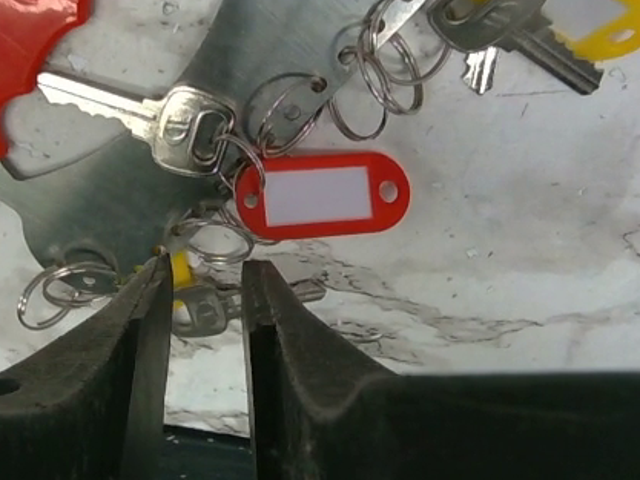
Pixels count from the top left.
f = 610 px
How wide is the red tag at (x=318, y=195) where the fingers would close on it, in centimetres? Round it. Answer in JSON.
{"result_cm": 2}
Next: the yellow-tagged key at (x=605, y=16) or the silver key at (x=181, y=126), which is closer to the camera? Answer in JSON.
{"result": "yellow-tagged key"}
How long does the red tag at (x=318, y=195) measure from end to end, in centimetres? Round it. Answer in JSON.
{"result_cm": 5}
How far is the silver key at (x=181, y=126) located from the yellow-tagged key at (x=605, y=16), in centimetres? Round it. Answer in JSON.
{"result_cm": 11}
